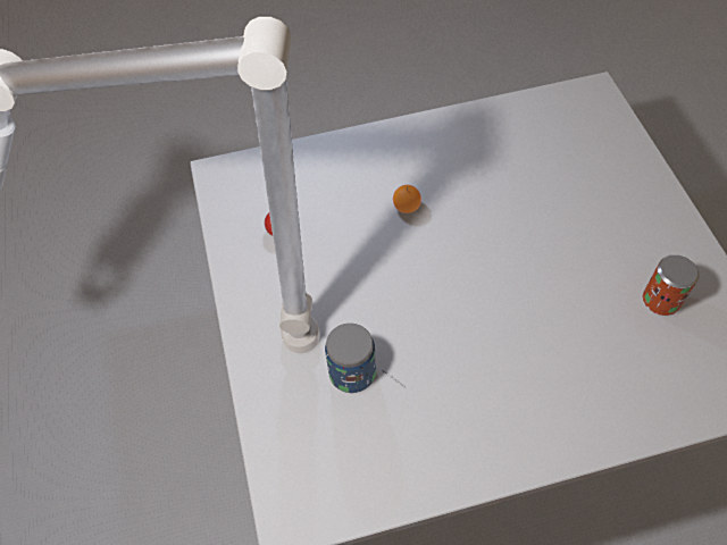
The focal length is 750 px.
the spot at x=111, y=98 distance from lens	2.76 meters
depth of the jar at x=350, y=358	1.29 meters
measured distance the can at x=670, y=284 to the jar at x=350, y=358	0.60 meters
distance from camera to the can at x=670, y=284	1.37 meters
the spot at x=258, y=24 camera distance	0.85 meters
range the spot at x=223, y=48 to the spot at x=343, y=282	0.72 meters
the spot at x=258, y=24 ↔ the spot at x=40, y=126 distance	2.12 meters
